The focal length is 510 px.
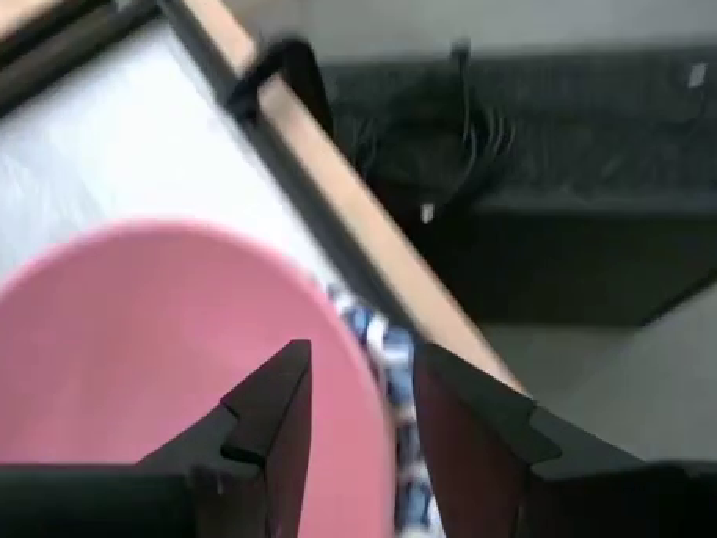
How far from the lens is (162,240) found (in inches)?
6.72

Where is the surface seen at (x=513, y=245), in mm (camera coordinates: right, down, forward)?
(205, -31, 706)

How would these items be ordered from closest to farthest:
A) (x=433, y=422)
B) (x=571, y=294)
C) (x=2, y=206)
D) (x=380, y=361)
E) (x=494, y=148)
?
(x=433, y=422) → (x=380, y=361) → (x=2, y=206) → (x=494, y=148) → (x=571, y=294)

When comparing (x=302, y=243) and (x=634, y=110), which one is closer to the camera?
(x=302, y=243)

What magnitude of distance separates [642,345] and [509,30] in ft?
2.880

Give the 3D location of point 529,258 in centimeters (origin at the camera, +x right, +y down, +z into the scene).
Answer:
(23.8, -1.5, 74.5)

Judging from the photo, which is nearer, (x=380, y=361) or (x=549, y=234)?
(x=380, y=361)

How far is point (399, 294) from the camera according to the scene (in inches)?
12.35

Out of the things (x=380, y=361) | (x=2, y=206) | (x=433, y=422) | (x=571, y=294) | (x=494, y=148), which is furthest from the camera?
(x=571, y=294)

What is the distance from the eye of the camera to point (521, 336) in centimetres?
113.1

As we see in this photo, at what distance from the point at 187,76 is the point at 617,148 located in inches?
19.25

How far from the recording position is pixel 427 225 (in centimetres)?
65.3

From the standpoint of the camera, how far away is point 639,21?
1367 millimetres

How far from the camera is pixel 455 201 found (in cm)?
62.1

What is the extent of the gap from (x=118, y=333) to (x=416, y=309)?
6.98 inches

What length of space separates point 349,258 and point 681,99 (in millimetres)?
523

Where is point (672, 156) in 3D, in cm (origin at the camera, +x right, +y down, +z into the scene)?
(35.0, -12.6, 60.9)

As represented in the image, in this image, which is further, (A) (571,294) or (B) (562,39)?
(B) (562,39)

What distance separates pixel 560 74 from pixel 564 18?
89.8 cm

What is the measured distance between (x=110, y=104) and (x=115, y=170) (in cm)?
6.6

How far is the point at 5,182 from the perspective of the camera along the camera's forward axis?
0.393 metres

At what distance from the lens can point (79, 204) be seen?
1.220 ft

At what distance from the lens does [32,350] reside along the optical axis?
0.167 m
